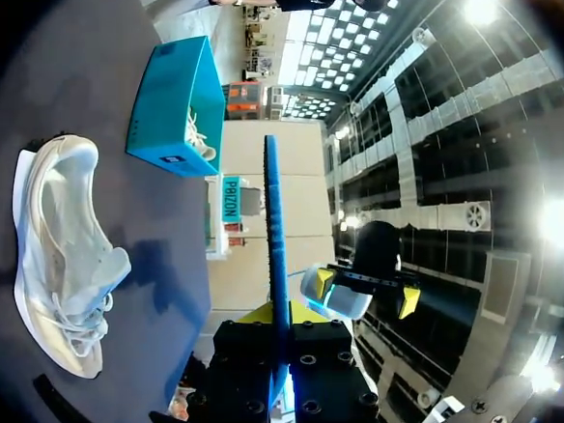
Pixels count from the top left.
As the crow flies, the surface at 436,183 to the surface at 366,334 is 5.16 meters.
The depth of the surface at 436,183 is 3.98 meters.
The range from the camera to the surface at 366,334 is 5.51 meters.
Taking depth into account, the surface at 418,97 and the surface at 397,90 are 0.92 meters apart.
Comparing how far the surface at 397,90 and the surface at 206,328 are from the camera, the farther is the surface at 397,90.
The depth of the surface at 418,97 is 4.06 meters.
